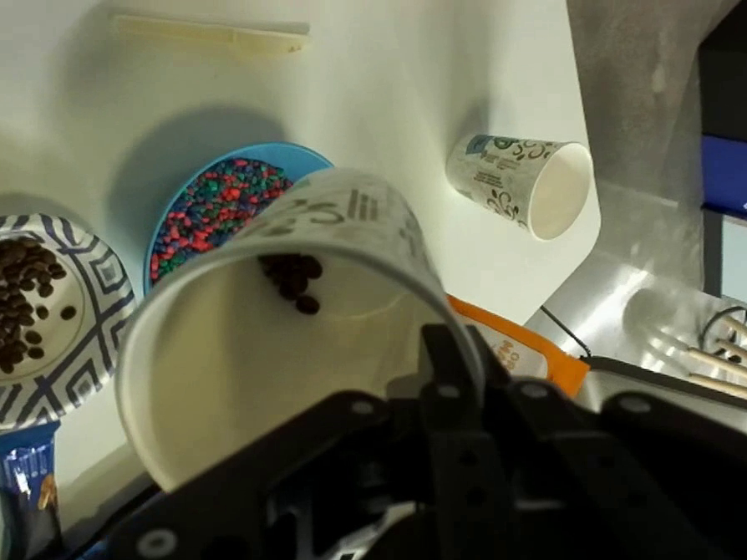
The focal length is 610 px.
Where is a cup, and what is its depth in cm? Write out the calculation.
Pixel: (520, 176)
Edge pixels: (466, 136), (583, 206)
Span in the image = sqrt((583 - 466)^2 + (206 - 136)^2) = 136 px
True span: about 12.7 cm
Depth = focal length * true span / span in the image = 610 * 12.7 / 136 = 57.0 cm
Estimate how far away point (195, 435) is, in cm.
17.5
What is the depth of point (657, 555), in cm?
7.4
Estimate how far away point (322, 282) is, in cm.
24.2
